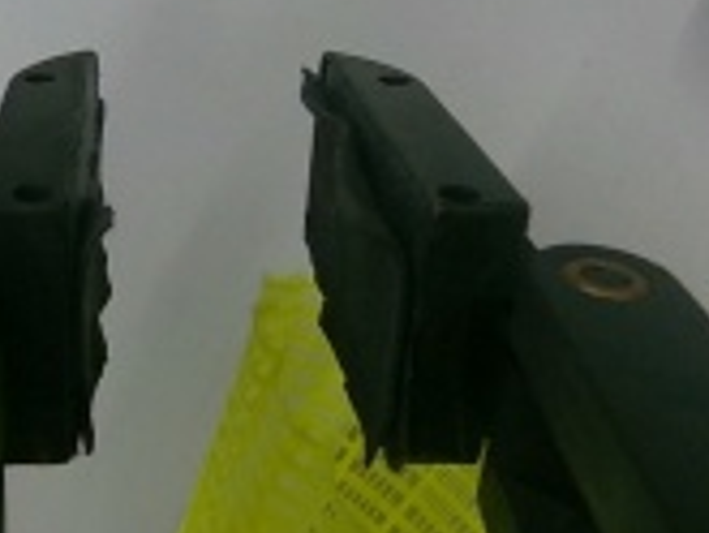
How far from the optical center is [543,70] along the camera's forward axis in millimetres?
149

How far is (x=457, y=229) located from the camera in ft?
0.266

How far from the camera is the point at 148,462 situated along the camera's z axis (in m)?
0.144

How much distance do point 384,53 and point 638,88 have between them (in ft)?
0.122

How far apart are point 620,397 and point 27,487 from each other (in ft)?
0.351

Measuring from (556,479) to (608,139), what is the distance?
7.7 centimetres

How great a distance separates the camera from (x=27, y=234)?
0.250 ft

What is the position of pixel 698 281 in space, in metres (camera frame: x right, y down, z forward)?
(0.046, 0.002, 0.141)

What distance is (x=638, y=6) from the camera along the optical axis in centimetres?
14.9

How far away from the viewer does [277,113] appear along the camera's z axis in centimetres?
15.2

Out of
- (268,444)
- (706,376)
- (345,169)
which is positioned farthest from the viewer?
(268,444)

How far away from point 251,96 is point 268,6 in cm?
1.6

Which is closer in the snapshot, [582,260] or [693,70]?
[582,260]

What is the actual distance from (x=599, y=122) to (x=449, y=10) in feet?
0.094

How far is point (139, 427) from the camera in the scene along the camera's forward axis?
14.5 centimetres

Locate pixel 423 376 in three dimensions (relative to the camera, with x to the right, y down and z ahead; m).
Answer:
(0.006, 0.010, 0.088)

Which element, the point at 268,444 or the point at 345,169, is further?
the point at 268,444

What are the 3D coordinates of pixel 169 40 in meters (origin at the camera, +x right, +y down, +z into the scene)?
(-0.032, -0.039, 0.156)

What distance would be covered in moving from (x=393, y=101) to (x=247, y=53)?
63 mm

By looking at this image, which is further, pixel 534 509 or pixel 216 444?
pixel 216 444

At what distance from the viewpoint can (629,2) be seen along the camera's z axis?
0.149 m

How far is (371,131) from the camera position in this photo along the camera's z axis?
3.76 inches

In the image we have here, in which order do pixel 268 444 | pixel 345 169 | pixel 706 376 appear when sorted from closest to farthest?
pixel 706 376 < pixel 345 169 < pixel 268 444
